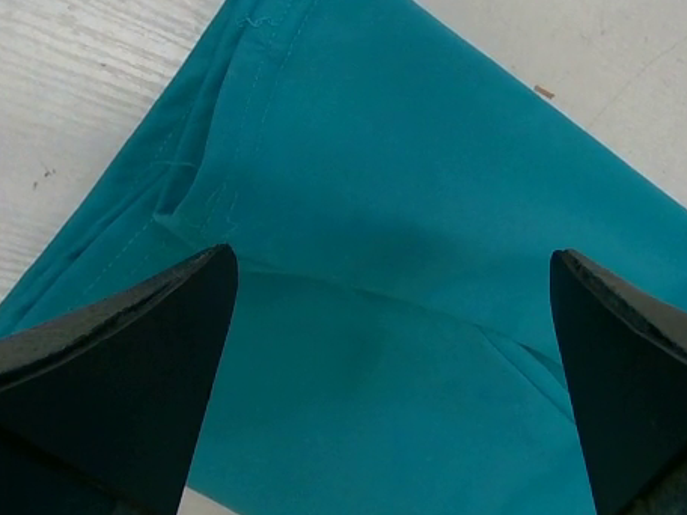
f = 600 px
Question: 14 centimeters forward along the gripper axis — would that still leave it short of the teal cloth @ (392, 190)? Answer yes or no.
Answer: no

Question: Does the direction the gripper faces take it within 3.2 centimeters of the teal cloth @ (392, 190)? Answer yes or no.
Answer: no

